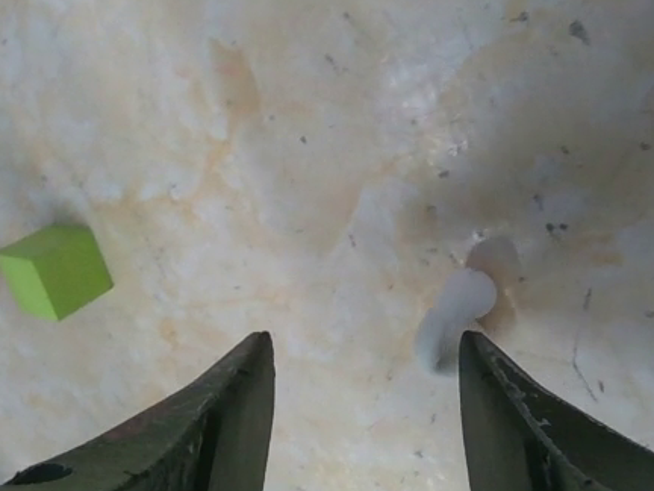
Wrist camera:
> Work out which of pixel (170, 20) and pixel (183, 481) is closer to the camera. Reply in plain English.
In the comparison between pixel (170, 20) and pixel (183, 481), the closer to the camera is pixel (183, 481).
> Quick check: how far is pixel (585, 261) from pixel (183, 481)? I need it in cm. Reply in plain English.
In the real scene, pixel (585, 261) and pixel (183, 481) are separated by 9.6 cm, point to point.
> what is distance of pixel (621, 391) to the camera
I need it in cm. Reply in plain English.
Looking through the camera, pixel (621, 391) is about 14.6 cm away.
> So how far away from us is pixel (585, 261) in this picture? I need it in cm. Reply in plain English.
From the look of it, pixel (585, 261) is 13.6 cm from the camera.
